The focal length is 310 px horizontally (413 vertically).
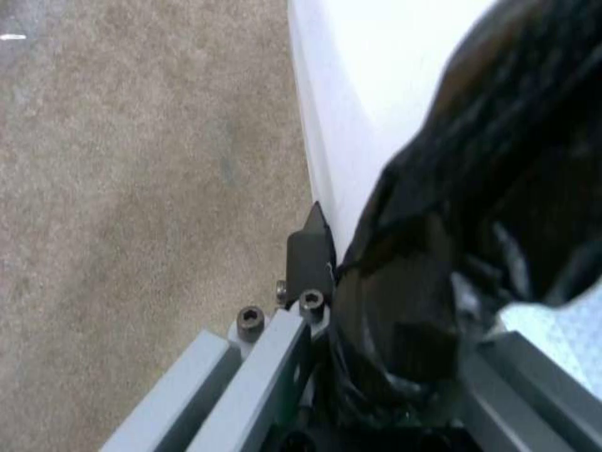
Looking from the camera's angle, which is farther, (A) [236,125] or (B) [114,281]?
(A) [236,125]

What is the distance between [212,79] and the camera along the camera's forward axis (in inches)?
15.37

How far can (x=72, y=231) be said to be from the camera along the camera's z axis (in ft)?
1.008

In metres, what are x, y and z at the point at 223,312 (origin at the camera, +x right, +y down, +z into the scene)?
(-0.088, 0.075, 0.351)

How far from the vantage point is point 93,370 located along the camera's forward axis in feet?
0.976

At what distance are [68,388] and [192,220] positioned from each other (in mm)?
169

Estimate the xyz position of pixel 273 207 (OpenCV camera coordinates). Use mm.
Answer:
(-35, -18, 395)

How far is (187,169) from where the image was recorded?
36.1 centimetres

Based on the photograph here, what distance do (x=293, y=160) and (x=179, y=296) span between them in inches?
7.61

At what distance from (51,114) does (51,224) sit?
88mm

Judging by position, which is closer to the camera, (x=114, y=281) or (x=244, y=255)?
(x=114, y=281)

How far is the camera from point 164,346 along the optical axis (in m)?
0.324

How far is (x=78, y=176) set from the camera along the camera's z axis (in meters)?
0.317

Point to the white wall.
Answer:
[351,94]

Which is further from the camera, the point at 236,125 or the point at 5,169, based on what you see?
the point at 236,125

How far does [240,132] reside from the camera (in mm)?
394

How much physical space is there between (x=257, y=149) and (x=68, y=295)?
9.31 inches

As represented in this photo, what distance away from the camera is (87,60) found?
1.103 feet
